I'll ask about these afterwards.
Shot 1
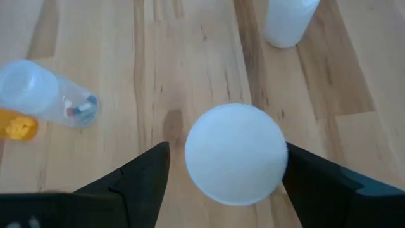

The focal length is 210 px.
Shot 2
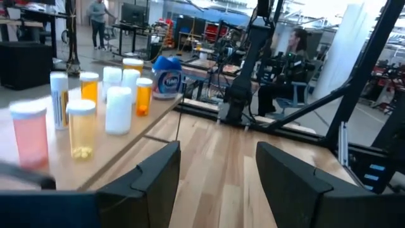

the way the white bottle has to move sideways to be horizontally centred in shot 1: left.
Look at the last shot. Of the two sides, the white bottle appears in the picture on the left.
